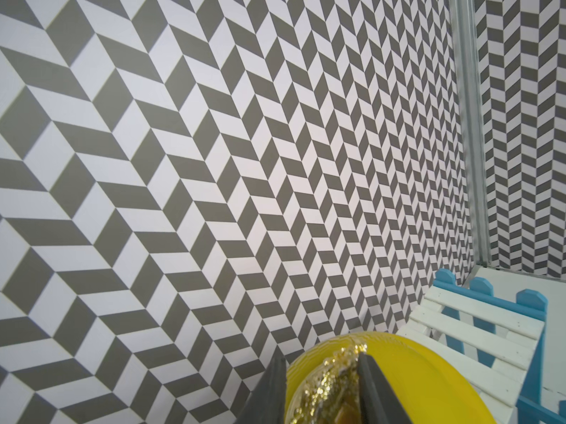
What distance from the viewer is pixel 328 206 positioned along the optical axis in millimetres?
311

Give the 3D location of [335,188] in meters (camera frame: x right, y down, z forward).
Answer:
(0.074, -0.029, 0.317)

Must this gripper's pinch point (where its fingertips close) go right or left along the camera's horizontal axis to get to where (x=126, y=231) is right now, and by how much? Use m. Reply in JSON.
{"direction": "left", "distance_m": 0.130}

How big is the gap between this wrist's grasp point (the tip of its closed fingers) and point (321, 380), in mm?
7

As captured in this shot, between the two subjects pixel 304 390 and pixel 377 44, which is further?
pixel 377 44

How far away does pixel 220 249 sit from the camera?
0.777 feet

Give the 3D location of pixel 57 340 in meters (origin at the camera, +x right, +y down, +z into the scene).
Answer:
(-0.156, 0.084, 0.180)

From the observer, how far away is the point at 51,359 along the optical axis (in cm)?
17.9

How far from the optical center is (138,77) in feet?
0.647

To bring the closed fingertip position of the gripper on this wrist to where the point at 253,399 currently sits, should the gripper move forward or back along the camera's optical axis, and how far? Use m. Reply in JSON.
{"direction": "back", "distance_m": 0.025}

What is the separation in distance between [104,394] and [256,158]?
0.734 feet

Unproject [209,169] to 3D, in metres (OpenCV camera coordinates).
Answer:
(-0.065, -0.035, 0.227)

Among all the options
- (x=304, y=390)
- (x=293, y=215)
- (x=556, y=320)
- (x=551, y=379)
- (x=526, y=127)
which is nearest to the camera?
(x=304, y=390)

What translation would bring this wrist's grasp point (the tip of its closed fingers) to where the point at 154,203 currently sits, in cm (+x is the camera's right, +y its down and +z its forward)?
(-11.4, -6.2, 11.5)

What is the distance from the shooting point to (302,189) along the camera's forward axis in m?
0.287

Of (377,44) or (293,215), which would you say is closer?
(293,215)

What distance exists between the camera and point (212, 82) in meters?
0.226

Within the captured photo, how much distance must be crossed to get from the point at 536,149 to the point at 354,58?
0.458 m

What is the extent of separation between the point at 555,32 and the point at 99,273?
715 millimetres

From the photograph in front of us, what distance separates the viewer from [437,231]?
1.588ft

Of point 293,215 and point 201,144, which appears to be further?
point 293,215

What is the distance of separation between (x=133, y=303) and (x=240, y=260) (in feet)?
0.303

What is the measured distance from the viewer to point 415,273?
444mm

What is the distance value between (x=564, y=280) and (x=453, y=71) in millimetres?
545

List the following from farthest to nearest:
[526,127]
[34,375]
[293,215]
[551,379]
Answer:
[526,127], [551,379], [293,215], [34,375]

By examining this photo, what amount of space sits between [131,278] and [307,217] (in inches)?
7.17

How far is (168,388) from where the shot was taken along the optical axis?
0.714 feet
